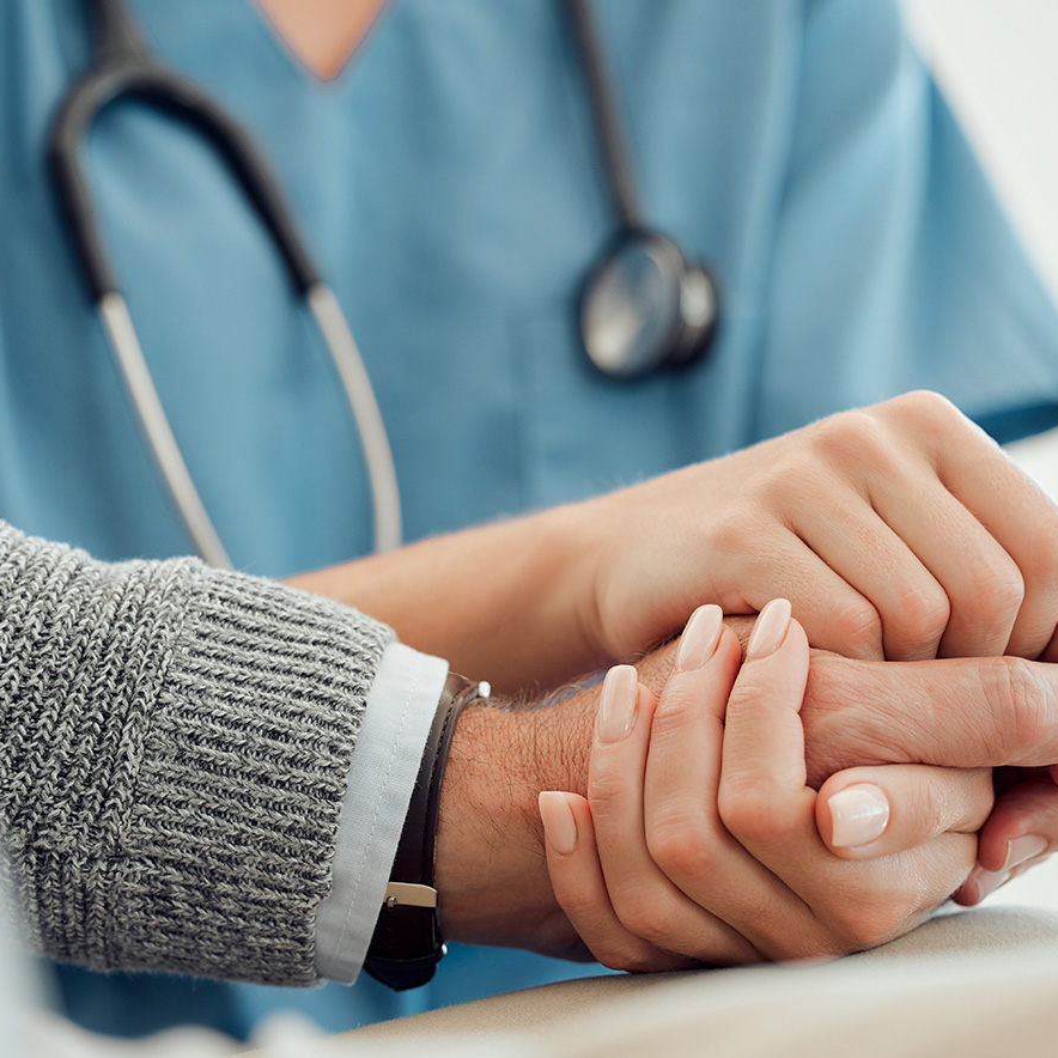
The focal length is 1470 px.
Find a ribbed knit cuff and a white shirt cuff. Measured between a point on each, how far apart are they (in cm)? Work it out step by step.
Ribbed knit cuff: at (245, 783), depth ~ 31.5 cm
White shirt cuff: at (376, 804), depth ~ 32.4 cm
Offset across the image ~ 2.7 cm
Depth offset = 32.4 - 31.5 = 0.9 cm
Distance = sqrt(offset across the image**2 + depth offset**2) = sqrt(2.7**2 + 0.9**2) = 2.8 cm
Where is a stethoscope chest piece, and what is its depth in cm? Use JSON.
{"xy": [646, 308], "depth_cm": 50.7}
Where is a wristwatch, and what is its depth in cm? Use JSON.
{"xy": [415, 859], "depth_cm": 32.8}
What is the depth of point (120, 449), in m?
0.467
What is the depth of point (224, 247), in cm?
48.3
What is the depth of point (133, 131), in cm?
48.2
